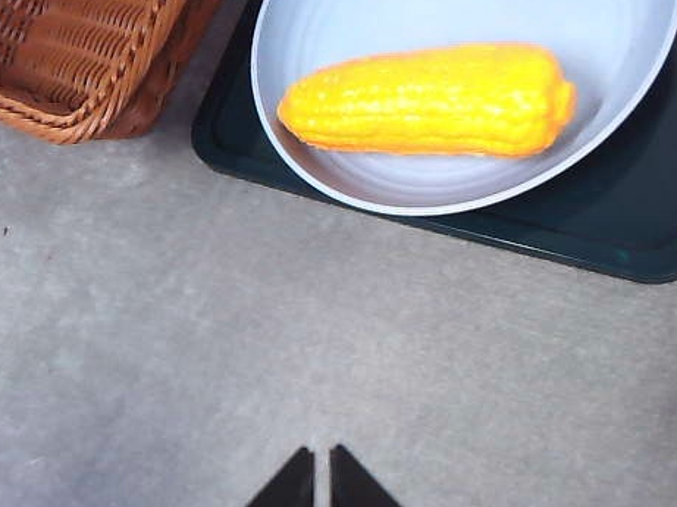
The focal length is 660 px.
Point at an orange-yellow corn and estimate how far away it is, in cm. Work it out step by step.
Pixel: (469, 99)
Edge pixels: (287, 94), (575, 101)
Span in the image = sqrt((575 - 287)^2 + (101 - 94)^2) = 288 px
Real span ≈ 13.0 cm
Depth = focal length * real span / span in the image = 660 * 13.0 / 288 = 29.8 cm
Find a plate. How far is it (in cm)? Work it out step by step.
Pixel: (605, 11)
Edge pixels: (253, 85), (649, 85)
Span in the image = 649 - 253 = 396 px
Real span ≈ 18.2 cm
Depth = focal length * real span / span in the image = 660 * 18.2 / 396 = 30.3 cm
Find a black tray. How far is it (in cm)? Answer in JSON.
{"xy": [638, 213], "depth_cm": 28.0}
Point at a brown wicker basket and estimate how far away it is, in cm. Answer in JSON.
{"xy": [69, 47], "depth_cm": 43.0}
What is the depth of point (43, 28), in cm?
44.4
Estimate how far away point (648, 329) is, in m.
0.269
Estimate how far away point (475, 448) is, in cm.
28.1
